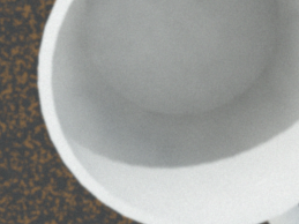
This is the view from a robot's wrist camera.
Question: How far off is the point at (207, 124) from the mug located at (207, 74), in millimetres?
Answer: About 22 mm.

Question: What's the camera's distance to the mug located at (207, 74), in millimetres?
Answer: About 246 mm.

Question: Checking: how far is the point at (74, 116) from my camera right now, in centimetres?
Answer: About 17.4 cm.

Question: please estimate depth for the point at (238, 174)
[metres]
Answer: About 0.186 m.

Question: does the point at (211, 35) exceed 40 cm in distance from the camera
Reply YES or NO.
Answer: NO.

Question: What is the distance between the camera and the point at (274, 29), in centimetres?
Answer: About 24.1 cm.

